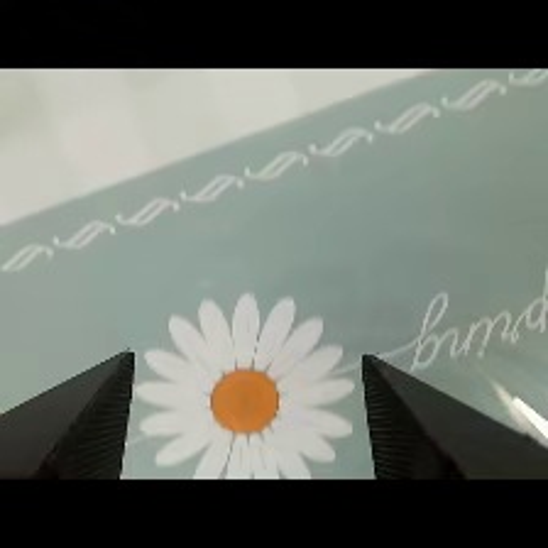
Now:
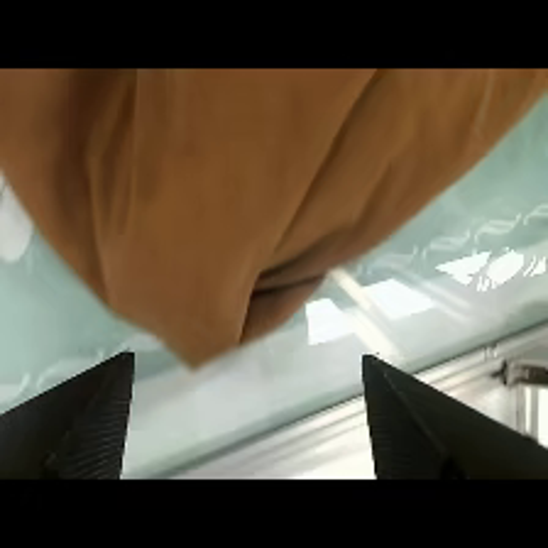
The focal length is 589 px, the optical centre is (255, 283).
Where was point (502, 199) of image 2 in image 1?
out of view
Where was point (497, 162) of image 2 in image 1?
out of view
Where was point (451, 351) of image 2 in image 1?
out of view
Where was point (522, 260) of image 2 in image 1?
out of view
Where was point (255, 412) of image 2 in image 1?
out of view
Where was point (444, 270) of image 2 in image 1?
out of view
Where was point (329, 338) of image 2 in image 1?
out of view
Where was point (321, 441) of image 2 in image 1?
out of view
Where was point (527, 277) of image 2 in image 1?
out of view
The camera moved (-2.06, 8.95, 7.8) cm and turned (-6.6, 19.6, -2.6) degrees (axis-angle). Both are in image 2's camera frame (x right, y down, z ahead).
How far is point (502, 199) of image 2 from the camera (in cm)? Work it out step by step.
Same point in image 1: out of view, so can't triangulate
Depth by eye ~ 33.3 cm
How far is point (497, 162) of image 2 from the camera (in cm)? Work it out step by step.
Same point in image 1: out of view, so can't triangulate
Depth by eye ~ 32.3 cm
